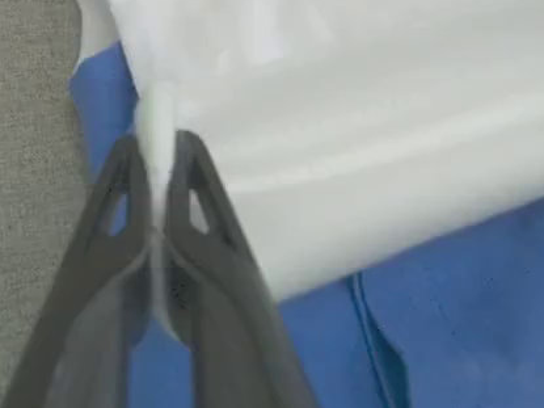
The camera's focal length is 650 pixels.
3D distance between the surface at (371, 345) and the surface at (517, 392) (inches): 1.5
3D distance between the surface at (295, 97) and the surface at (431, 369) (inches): 3.1
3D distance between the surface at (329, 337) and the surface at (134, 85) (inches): 3.5
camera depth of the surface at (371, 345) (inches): 7.3
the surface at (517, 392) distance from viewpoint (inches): 7.5
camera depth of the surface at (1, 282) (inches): 6.7
